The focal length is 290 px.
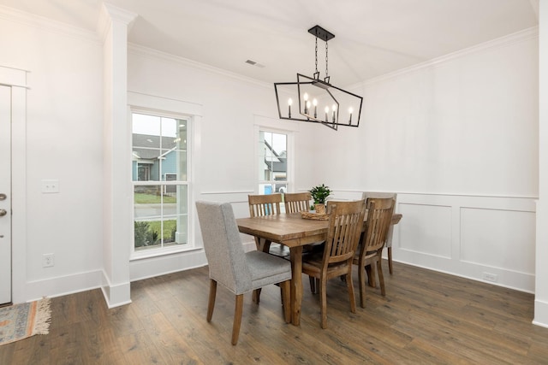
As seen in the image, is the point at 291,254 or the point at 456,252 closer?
the point at 291,254

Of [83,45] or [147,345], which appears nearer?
[147,345]

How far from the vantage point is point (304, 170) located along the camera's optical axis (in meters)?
5.11

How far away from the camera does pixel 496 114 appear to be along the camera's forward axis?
126 inches

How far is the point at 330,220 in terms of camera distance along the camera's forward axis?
221 centimetres

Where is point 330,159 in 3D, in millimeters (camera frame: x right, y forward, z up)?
(969, 4973, 399)

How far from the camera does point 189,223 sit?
381 cm

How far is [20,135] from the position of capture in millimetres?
2660

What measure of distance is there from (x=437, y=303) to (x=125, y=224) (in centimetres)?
302

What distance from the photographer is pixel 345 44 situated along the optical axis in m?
3.26

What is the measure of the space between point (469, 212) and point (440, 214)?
32 cm

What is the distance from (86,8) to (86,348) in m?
2.78

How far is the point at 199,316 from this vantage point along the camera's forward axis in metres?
2.42

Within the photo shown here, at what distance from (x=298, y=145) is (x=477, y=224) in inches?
111

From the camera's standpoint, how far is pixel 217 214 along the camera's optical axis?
78.4 inches

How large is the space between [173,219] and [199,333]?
1.82 m

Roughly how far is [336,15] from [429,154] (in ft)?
7.05

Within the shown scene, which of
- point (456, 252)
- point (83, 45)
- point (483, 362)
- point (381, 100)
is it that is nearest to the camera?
point (483, 362)

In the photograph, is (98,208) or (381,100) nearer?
(98,208)

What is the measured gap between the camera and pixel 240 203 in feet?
13.8

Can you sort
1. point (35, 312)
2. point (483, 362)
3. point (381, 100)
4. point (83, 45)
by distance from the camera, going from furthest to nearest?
1. point (381, 100)
2. point (83, 45)
3. point (35, 312)
4. point (483, 362)

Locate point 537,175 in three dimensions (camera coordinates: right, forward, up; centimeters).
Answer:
(268, 293, 7)

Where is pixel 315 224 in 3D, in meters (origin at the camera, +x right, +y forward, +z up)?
(0.37, 2.54, -0.37)
